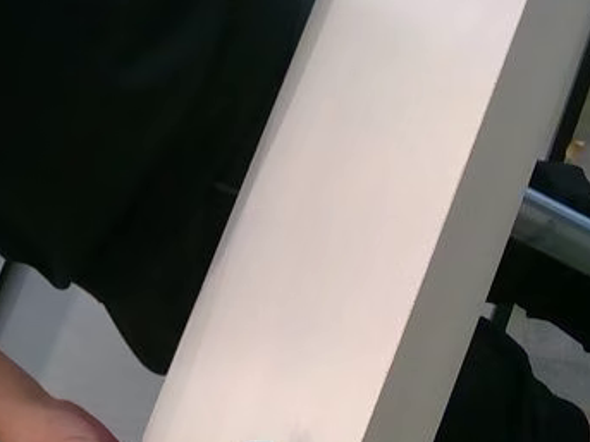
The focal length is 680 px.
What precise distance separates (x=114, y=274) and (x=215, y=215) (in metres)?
0.103

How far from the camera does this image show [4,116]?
0.491m

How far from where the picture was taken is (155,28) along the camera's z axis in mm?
515

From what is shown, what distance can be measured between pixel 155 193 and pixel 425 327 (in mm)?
417

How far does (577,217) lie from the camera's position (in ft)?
1.238

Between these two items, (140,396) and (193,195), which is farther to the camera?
(140,396)

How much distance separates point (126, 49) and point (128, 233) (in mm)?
142

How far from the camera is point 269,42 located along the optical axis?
1.833ft

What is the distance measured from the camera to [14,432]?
1.456ft

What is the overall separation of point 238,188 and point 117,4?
0.525 ft

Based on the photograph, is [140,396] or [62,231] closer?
[62,231]

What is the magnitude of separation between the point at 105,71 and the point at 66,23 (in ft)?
0.135

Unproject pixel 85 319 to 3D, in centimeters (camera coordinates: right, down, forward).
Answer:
(-38.7, 18.1, 122.1)

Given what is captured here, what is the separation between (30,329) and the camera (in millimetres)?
1186

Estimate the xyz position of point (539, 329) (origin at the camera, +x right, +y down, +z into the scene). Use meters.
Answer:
(0.494, 0.221, 1.362)

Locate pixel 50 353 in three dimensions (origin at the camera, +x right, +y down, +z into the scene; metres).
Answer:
(-0.443, 0.240, 1.193)

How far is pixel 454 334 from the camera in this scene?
0.493 feet

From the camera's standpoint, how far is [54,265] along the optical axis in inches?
21.64

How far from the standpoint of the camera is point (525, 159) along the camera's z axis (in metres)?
0.158

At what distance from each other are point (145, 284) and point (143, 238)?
0.042m
